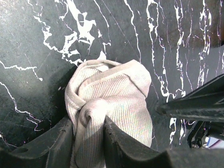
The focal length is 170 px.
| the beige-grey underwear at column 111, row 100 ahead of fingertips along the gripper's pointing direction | 0.008 m |
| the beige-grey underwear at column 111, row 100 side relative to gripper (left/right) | right |
